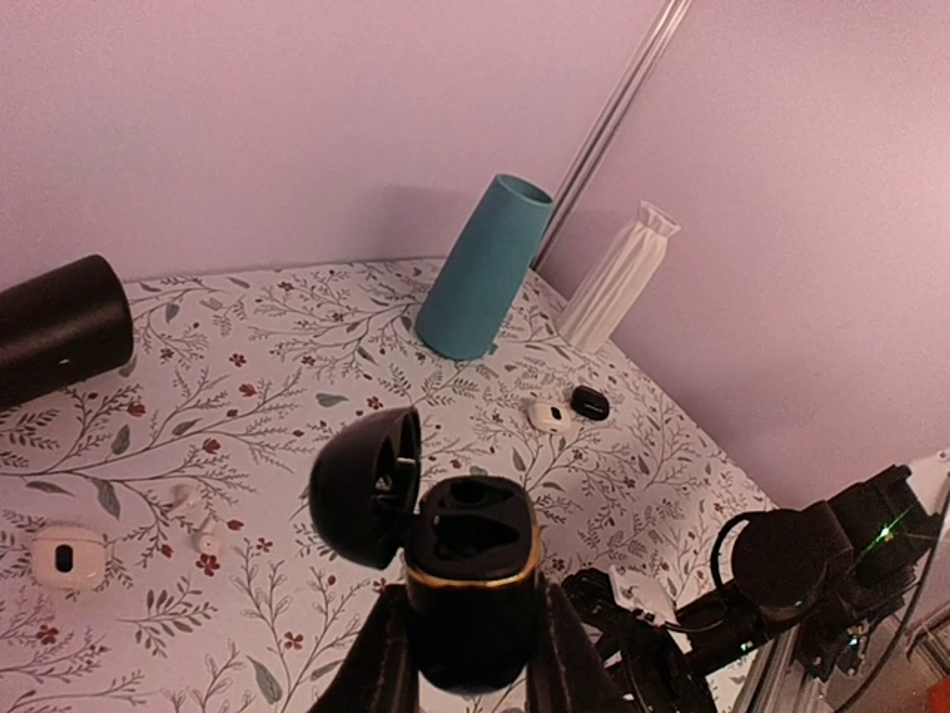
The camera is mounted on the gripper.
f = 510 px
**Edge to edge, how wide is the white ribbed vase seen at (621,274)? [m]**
0.076

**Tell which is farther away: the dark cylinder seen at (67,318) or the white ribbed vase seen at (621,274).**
white ribbed vase

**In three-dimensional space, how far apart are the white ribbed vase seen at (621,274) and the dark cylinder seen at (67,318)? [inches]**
25.7

